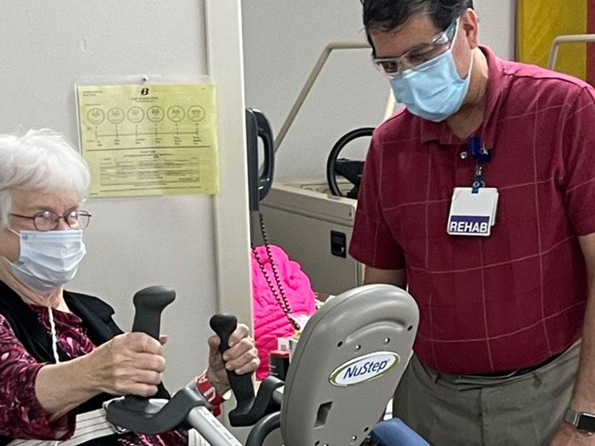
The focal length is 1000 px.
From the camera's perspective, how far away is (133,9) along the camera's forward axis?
2.10 meters

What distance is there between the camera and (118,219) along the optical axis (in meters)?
2.15

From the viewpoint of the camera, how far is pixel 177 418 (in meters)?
1.32

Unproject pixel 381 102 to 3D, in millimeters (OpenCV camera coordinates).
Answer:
(373, -538, 4459)

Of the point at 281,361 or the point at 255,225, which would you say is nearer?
the point at 281,361

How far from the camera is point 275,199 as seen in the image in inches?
143

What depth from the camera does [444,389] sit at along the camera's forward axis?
6.34 feet

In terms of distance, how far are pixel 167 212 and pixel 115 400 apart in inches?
32.5

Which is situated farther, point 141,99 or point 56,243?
point 141,99

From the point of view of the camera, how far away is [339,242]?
10.3 ft

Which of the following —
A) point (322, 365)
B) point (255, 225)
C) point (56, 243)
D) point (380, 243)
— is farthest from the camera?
point (255, 225)

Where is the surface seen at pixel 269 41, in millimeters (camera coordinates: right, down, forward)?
(-115, -757, 4173)

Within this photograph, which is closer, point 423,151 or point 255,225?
point 423,151

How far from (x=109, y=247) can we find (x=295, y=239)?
1360 mm

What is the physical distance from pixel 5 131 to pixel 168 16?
1.35 feet

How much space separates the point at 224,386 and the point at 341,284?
1.41 m

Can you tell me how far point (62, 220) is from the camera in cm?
172

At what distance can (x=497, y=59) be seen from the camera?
6.08 ft

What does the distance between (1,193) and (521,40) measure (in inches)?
130

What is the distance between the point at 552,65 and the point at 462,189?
2344 mm

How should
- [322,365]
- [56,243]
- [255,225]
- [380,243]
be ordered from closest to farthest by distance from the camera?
[322,365]
[56,243]
[380,243]
[255,225]

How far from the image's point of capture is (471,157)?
183 cm

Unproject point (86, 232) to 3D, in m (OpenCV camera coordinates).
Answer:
(-0.45, 0.02, 2.13)
